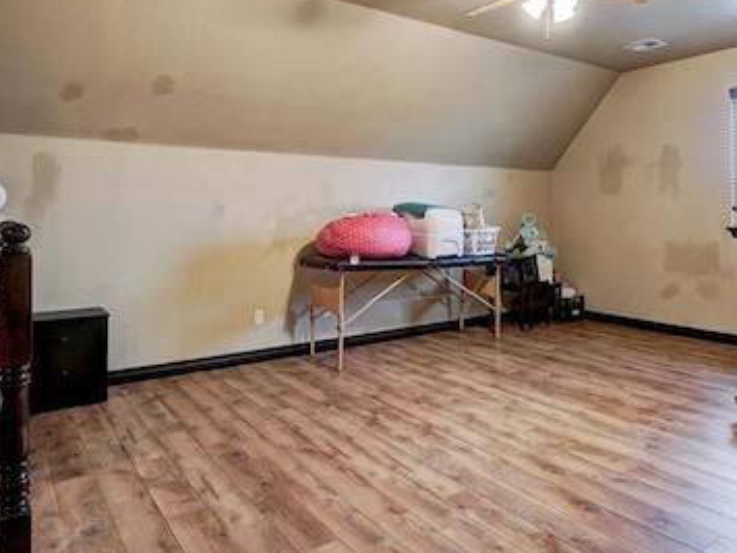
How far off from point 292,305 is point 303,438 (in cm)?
210

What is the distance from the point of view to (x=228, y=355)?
5.22 metres

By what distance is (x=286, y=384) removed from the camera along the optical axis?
4.61 m

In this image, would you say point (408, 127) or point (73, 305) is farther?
point (408, 127)

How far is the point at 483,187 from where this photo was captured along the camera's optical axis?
21.8 feet

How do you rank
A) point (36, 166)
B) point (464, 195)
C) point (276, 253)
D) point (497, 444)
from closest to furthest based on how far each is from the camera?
point (497, 444) < point (36, 166) < point (276, 253) < point (464, 195)

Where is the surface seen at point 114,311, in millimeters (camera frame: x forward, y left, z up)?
(4765, 1852, -231)

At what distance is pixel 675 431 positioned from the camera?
3.28m

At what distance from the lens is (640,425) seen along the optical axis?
11.1ft

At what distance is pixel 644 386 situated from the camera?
4.12m

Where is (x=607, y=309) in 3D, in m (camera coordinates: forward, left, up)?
(6.41, -2.74, -0.38)

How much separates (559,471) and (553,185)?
491 cm

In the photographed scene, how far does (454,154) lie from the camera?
6.22 m

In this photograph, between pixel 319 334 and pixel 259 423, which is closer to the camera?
pixel 259 423

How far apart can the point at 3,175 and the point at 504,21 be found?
3.80 m

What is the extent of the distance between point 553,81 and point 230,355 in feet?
13.3

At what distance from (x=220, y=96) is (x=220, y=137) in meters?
0.46

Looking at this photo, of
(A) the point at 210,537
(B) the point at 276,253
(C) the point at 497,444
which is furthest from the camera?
(B) the point at 276,253

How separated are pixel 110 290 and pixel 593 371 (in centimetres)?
376

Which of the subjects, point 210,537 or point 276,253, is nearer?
point 210,537

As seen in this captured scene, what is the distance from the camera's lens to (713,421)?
340 centimetres

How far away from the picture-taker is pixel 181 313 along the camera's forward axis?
16.4 ft

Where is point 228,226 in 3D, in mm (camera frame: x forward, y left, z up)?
(5158, 1145, 446)
